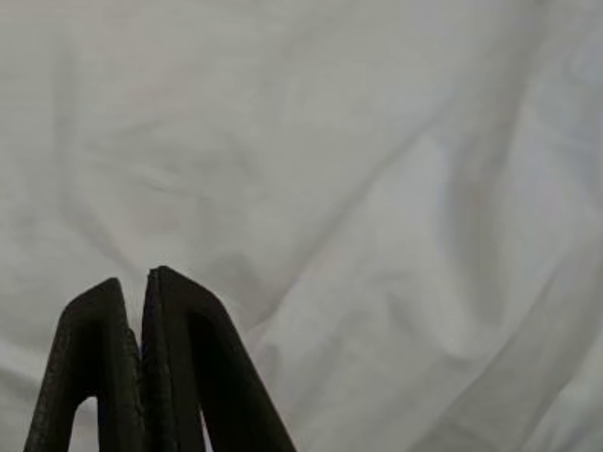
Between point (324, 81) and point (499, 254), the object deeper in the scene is point (324, 81).
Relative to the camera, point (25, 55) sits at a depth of 53 centimetres.
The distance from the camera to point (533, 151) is 47 centimetres.
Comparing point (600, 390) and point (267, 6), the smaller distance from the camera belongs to point (600, 390).
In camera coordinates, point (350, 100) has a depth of 52 centimetres.
